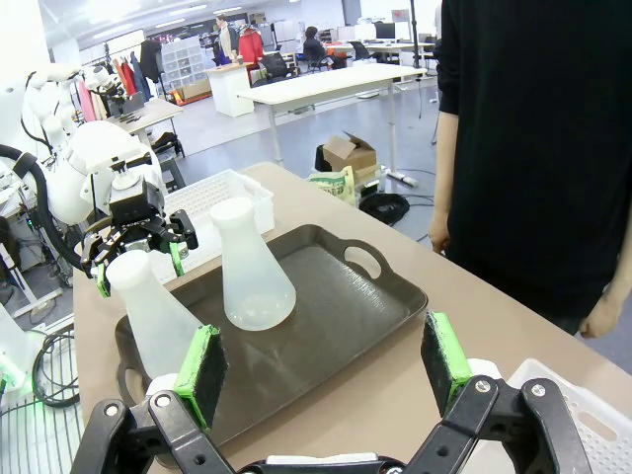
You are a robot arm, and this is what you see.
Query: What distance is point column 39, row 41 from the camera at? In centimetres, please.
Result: It's roughly 246.2 centimetres from the lens.
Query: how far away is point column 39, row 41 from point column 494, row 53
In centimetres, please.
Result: About 420.9 centimetres apart.
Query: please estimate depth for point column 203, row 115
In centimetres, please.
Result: Around 605.3 centimetres.
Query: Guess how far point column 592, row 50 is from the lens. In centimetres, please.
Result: 28.7 centimetres or so.
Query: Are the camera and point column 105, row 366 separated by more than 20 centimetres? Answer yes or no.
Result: yes
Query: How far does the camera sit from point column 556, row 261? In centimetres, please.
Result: It's 45.2 centimetres away.
